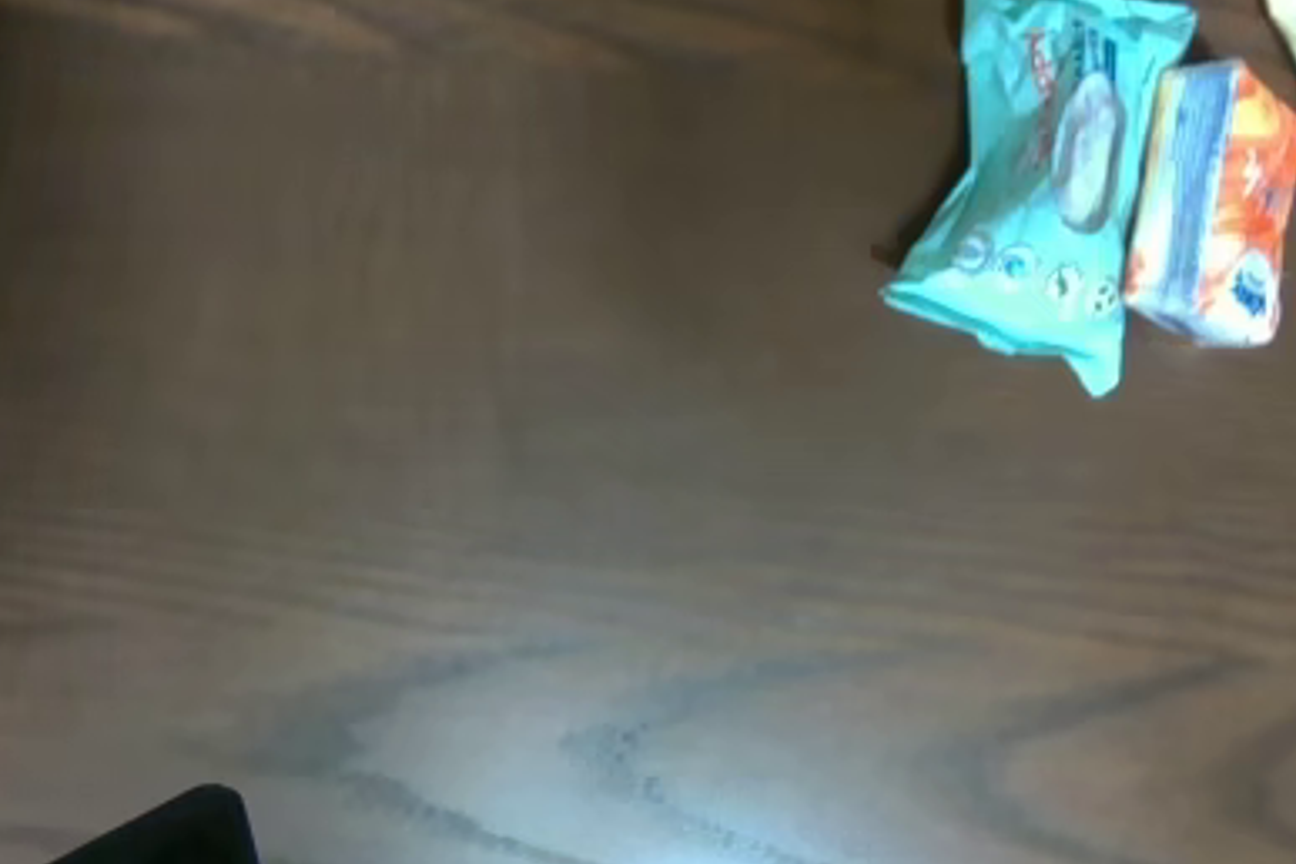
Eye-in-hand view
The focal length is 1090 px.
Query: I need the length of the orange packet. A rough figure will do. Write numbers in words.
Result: Eighty millimetres
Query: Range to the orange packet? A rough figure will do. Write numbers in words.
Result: Three hundred seven millimetres
